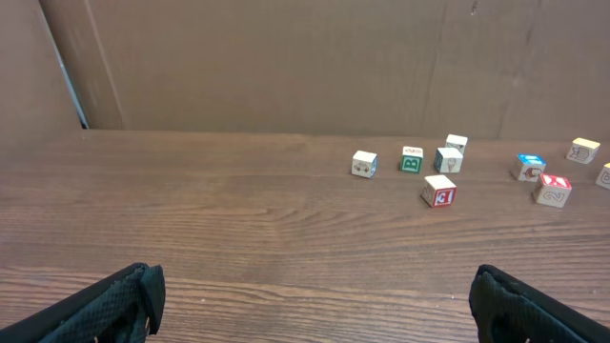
How far would I have to move to get from pixel x=177, y=199 to pixel x=250, y=78 in a straight line?
(a) 493 millimetres
(b) 809 millimetres
(c) 1329 millimetres
(d) 300 millimetres
Answer:
(d) 300 millimetres
How far do you reckon pixel x=439, y=139 is from pixel x=438, y=94?
(a) 314 millimetres
(b) 87 millimetres
(c) 204 millimetres
(d) 133 millimetres
Answer:
(b) 87 millimetres
How far does the camera sit from pixel x=432, y=54?
(a) 166 millimetres
(b) 543 millimetres
(c) 300 millimetres
Answer:
(b) 543 millimetres
In terms of distance from the camera, does pixel x=594, y=100 exceed pixel x=177, y=199?
(a) No
(b) Yes
Answer:
(b) Yes
What depth does the camera see pixel x=250, y=78 at?
(a) 616 millimetres
(b) 283 millimetres
Answer:
(a) 616 millimetres
Say the depth of pixel x=438, y=94.
(a) 968 millimetres
(b) 1627 millimetres
(c) 342 millimetres
(d) 575 millimetres
Answer:
(d) 575 millimetres
What's the depth to pixel x=439, y=139?
(a) 604 millimetres
(b) 1121 millimetres
Answer:
(a) 604 millimetres
how far between pixel x=432, y=54 and pixel x=594, y=100
(a) 305 millimetres
(b) 497 millimetres
Answer:
(a) 305 millimetres
